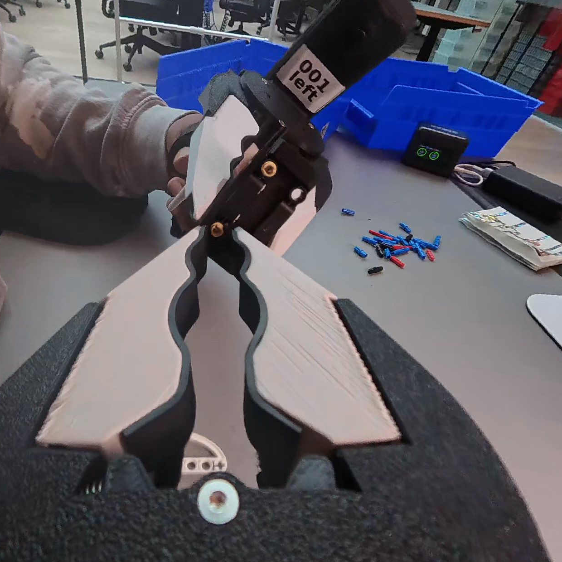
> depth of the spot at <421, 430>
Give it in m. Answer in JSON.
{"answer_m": 0.072}
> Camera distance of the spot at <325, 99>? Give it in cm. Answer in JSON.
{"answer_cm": 25.1}
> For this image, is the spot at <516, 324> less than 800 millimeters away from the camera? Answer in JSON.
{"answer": true}
